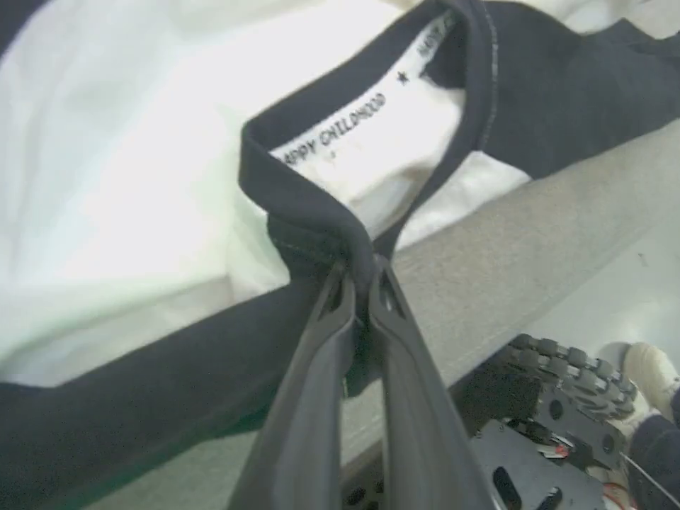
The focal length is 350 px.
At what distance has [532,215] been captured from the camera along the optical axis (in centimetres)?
19.8

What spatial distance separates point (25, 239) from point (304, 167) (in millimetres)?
93

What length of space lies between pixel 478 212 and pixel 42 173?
18.4 cm

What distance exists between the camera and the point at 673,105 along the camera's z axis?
0.247 m

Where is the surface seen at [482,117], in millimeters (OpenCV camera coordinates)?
(63, -61, 149)

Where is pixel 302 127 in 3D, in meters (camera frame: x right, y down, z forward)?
(-0.014, -0.047, 0.127)

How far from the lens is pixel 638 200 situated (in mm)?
243

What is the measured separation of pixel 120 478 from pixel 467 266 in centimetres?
16.9

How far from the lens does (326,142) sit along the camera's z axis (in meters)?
0.128

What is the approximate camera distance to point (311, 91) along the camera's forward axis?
0.416 feet

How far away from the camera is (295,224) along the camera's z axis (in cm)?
12.5

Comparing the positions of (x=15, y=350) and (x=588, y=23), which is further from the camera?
(x=588, y=23)

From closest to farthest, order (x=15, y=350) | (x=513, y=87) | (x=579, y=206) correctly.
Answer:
(x=15, y=350)
(x=513, y=87)
(x=579, y=206)

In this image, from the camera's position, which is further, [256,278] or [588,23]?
[588,23]

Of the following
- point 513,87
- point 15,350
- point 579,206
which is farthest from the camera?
point 579,206

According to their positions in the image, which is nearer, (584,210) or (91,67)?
(91,67)

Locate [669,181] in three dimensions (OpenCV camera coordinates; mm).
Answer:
(262, -58, 259)

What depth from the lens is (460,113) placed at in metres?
0.142

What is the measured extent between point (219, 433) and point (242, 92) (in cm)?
13.2

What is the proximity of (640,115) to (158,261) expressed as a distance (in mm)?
308

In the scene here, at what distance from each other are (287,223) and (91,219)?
2.59 inches

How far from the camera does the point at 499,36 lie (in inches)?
5.84

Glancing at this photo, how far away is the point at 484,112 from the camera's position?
0.150 m
